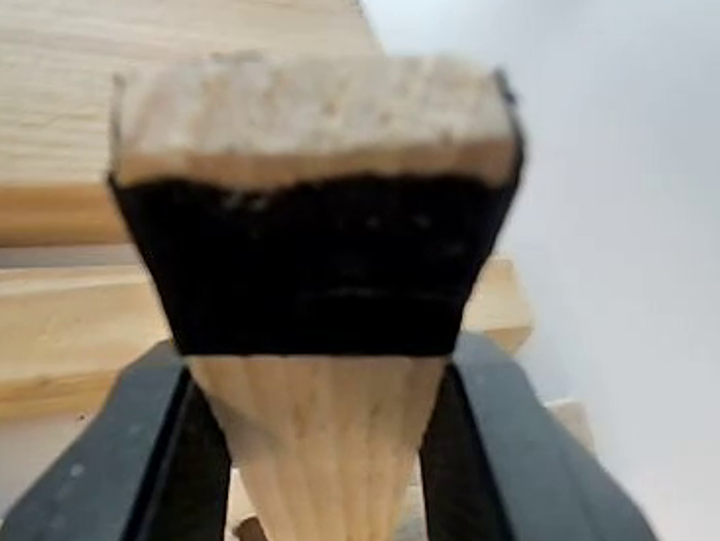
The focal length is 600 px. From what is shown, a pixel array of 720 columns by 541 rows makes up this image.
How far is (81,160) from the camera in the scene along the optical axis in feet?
0.560

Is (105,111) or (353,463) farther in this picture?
(105,111)

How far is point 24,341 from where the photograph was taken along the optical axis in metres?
0.144

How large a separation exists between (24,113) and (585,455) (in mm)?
175

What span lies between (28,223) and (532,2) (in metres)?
0.313

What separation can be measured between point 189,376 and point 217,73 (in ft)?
0.125

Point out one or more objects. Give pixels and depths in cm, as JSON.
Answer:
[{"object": "short stick", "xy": [313, 130], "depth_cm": 5.3}]

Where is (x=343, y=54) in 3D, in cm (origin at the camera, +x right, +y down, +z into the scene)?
(-0.7, -8.4, 23.9)

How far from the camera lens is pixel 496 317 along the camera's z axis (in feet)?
0.658

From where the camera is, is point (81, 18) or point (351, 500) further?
point (81, 18)

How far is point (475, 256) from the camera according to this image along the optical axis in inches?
2.30

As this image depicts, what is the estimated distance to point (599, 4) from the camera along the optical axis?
0.396 m

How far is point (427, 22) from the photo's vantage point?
31.6cm

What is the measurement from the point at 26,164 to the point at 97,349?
57 mm

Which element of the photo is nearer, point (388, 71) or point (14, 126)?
point (388, 71)

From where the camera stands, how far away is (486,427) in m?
0.068

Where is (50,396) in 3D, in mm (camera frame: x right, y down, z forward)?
(-75, 31, 143)

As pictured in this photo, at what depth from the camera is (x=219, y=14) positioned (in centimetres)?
22.6
